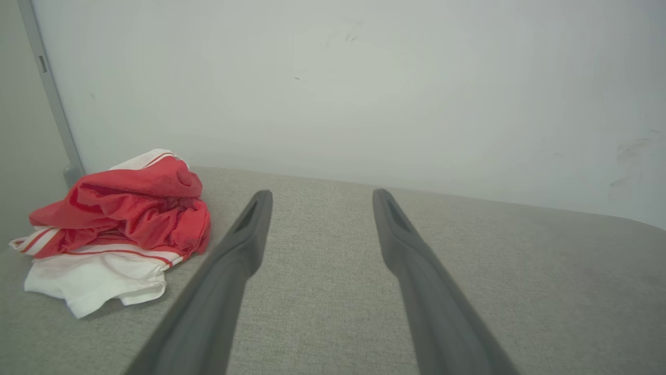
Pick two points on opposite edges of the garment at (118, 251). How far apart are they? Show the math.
Actual span ≈ 12.8 cm
Edge pixels: (89, 175), (138, 303)
Span in the image = √((138 − 89)² + (303 − 175)²) = 137 px
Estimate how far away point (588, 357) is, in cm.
22.1
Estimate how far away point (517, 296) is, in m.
0.27
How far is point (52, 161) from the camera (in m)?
0.63
